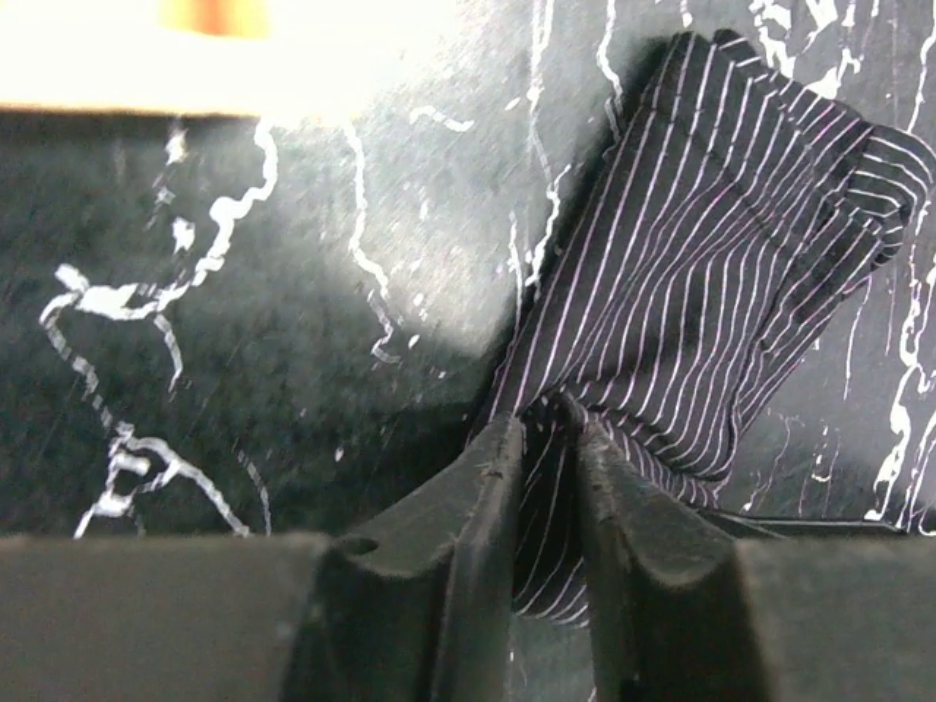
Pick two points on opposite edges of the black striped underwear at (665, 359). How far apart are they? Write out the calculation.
Physical size ≈ 16.0 cm
Endpoints: (524, 613), (813, 94)
Size in pixels = √((813 - 524)² + (613 - 94)²) = 594 px
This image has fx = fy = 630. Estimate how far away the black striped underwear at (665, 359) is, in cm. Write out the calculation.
Depth = focal length · physical size / size in pixels = 630 · 16.0 / 594 = 17.0 cm
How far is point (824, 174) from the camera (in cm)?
18.9
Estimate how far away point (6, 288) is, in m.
0.096
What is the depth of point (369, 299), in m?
0.130
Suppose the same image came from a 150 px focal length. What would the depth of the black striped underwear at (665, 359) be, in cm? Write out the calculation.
Depth = focal length · physical size / size in pixels = 150 · 16.0 / 594 = 4.0 cm
